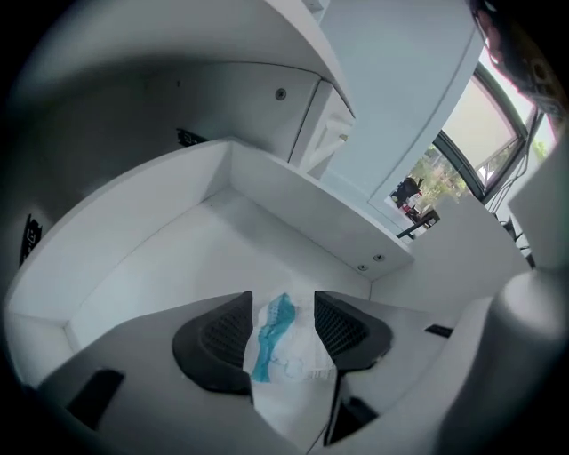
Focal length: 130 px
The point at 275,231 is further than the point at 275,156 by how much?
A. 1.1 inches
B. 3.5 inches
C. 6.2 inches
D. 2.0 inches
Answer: A.
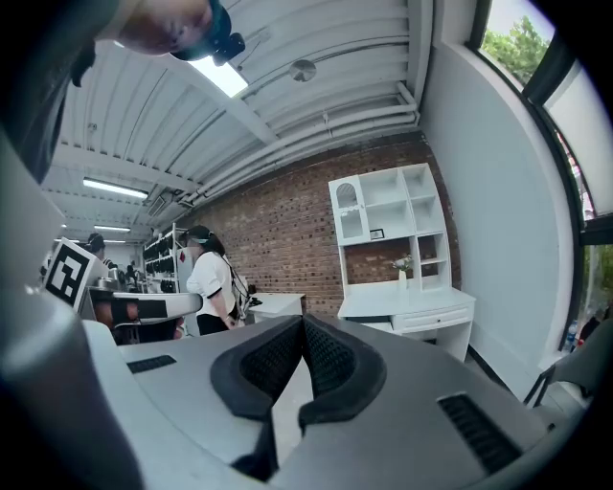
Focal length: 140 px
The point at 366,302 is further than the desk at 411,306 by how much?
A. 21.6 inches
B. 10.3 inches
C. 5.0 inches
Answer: B.
